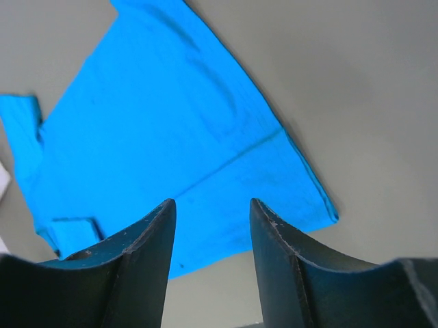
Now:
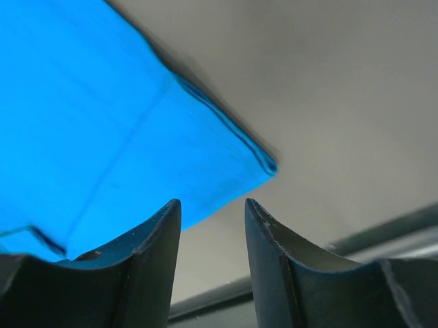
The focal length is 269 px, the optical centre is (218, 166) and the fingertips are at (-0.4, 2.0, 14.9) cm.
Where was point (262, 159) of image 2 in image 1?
[330, 208]
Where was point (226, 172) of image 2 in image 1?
[297, 212]
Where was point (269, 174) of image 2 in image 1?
[333, 221]
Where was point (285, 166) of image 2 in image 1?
[345, 217]
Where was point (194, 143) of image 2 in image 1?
[278, 183]
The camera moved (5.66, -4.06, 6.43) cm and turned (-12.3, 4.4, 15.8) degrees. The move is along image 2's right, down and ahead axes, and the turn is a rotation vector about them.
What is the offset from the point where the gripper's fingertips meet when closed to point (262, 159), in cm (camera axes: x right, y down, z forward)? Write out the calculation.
Match in image 1: (330, 208)
Lens distortion: small
Without the rotation = (330, 208) rotated by (12.3, -4.4, -15.8) degrees = (306, 122)
Parallax in x = 306 - 262 = 44 px
Pixels from centre = 306 - 218 = 88 px
Depth = (focal length * move right - pixels from centre * move ahead) / parallax = (269 * 5.66 - 88 * 6.43) / 44 = (1522.54 - 565.84) / 44 = 956.7 / 44 = 21.7 cm
Right of the camera = (x - centre x) * depth / focal length = (262 - 218) * 21.7 / 269 = 3.5 cm
Down from the camera = (y - centre y) * depth / focal length = (159 - 166) * 21.7 / 269 = -0.6 cm
From the fingertips = (right, down, depth) - fingertips = (3.5, -0.6, 21.7) - (-0.4, 2.0, 14.9) = (3.9, -2.6, 6.8) cm
Between the fingers? no
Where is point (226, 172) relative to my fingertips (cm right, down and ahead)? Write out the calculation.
Match in image 1: (297, 212)
Lens distortion: small
Without the rotation = (297, 212) rotated by (12.3, -4.4, -15.8) degrees = (276, 134)
Parallax in x = 276 - 226 = 50 px
Pixels from centre = 276 - 218 = 58 px
Depth = (focal length * move right - pixels from centre * move ahead) / parallax = (269 * 5.66 - 58 * 6.43) / 50 = (1522.54 - 372.94) / 50 = 1149.6 / 50 = 23.0 cm
Right of the camera = (x - centre x) * depth / focal length = (226 - 218) * 23.0 / 269 = 0.7 cm
Down from the camera = (y - centre y) * depth / focal length = (172 - 166) * 23.0 / 269 = 0.5 cm
From the fingertips = (right, down, depth) - fingertips = (0.7, 0.5, 23.0) - (-0.4, 2.0, 14.9) = (1.1, -1.5, 8.1) cm
Between the fingers? no
